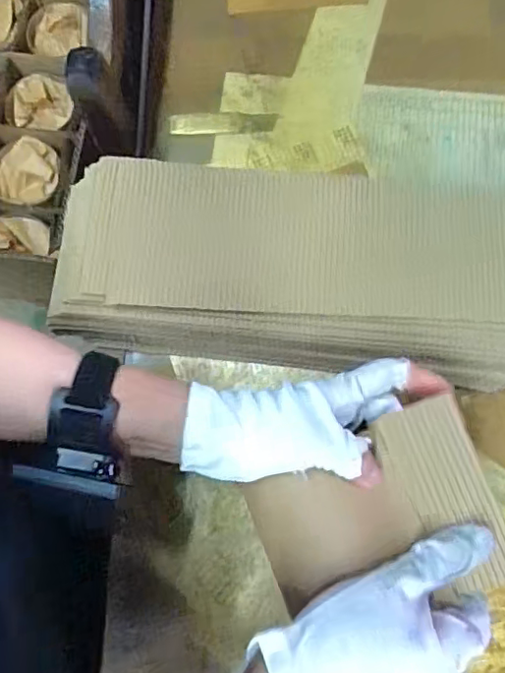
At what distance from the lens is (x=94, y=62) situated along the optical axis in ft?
1.301

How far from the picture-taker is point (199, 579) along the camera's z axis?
435 millimetres

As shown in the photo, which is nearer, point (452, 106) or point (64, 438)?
point (64, 438)

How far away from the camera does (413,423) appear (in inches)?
13.61

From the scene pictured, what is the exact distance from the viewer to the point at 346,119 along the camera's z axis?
50.4cm

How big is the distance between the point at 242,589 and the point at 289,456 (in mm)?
170

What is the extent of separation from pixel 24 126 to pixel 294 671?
2.774 ft

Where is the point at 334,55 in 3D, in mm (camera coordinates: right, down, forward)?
(81, -274, 523)

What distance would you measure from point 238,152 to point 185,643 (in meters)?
0.414

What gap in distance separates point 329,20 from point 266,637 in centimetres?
53.1

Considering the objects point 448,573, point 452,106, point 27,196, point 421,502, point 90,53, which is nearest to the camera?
point 448,573

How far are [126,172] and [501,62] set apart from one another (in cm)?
38.7

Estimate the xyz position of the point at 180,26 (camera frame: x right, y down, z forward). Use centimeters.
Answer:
(-7.0, -30.5, 53.6)

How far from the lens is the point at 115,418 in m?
0.323

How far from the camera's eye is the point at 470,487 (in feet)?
1.100

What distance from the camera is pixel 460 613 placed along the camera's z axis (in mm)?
303

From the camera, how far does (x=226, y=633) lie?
427mm

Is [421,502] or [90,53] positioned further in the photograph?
[90,53]

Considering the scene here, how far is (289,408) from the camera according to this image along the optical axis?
0.330 metres

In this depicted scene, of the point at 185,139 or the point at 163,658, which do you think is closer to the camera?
the point at 163,658

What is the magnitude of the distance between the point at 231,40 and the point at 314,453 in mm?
429

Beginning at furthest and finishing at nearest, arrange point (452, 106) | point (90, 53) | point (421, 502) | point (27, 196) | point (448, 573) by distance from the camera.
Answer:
1. point (27, 196)
2. point (452, 106)
3. point (90, 53)
4. point (421, 502)
5. point (448, 573)

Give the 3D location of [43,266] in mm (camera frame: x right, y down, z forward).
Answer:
(-205, -70, 557)
